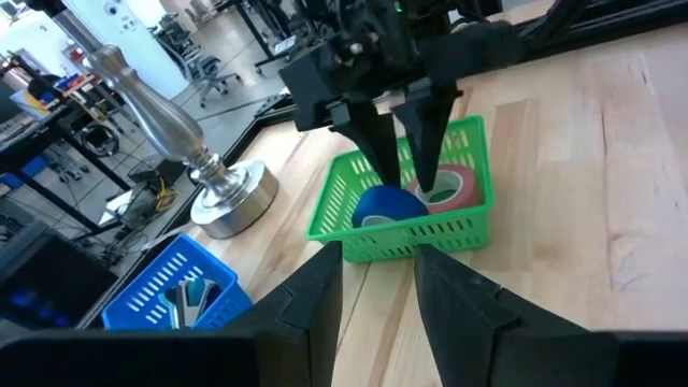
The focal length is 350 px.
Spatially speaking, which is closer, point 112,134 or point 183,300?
point 183,300

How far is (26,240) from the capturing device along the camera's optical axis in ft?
7.631

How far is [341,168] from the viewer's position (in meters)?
0.361

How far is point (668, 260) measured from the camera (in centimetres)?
20.5

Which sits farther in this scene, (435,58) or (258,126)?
(258,126)

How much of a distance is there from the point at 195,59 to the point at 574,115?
4992mm

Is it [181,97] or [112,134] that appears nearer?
[112,134]

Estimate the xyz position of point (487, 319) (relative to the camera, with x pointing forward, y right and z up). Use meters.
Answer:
(0.061, 0.025, -0.022)

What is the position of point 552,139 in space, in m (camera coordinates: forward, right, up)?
(0.314, 0.187, 0.053)

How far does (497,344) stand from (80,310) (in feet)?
10.217

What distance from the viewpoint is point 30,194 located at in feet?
9.782

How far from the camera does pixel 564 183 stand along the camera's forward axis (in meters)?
0.276

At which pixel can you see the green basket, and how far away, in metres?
(430,233), 0.267 metres

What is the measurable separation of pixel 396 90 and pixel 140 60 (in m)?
5.410

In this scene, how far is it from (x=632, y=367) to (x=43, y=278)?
304.4cm

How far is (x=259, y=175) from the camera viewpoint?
1.559 ft

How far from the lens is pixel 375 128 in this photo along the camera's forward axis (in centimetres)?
29.8

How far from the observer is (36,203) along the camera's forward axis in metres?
2.994
